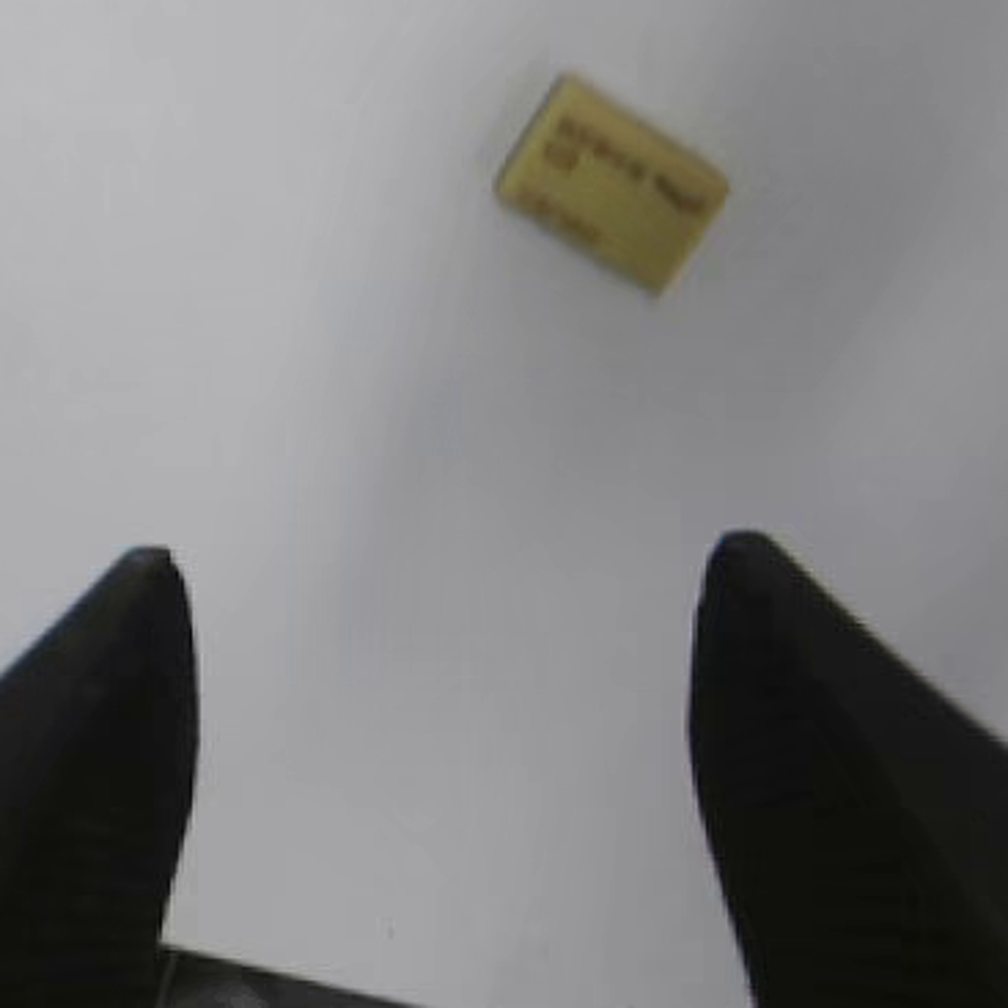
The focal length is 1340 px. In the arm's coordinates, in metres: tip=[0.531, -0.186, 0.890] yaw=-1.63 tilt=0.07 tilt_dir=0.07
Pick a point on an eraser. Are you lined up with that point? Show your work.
Eraser: pixel (611, 182)
Spot straight below the gripper: (447, 276)
Error right in the picture ≈ 0.026 m
Error up in the picture ≈ 0.019 m
Picture right, in the arm's axes = (cos(yaw), sin(yaw)) = (cos(-1.63), sin(-1.63)) = (-0.059, -0.998)
Picture up, in the arm's axes = (-sin(yaw), cos(yaw)) = (0.998, -0.059)
Move = error right × picture right + error up × picture up = 0.026 × (-0.059, -0.998) + 0.019 × (0.998, -0.059) = (0.017, -0.027) m
New position = tip + move = (0.531, -0.186) + (0.017, -0.027) = (0.548, -0.213) m
Length of the move = √(0.017² + (-0.027)²) = 0.032 m
Lined up (within 0.02 m)? 0.032 ≥ 0.02, so no
